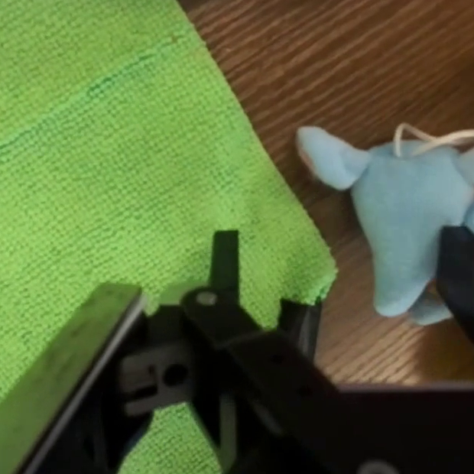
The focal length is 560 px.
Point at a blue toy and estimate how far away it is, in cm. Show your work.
Pixel: (410, 210)
Endpoints: (419, 140), (421, 325)
Size in pixels = √((421 − 419)² + (325 − 140)²) = 185 px
Physical size ≈ 6.0 cm
Distance = focal length × physical size / size in pixels = 560 × 6.0 / 185 = 18.2 cm
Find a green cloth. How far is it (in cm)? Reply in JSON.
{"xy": [31, 192], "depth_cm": 16.9}
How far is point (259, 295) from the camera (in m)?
0.189
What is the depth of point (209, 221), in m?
0.180
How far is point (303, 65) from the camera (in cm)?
17.6
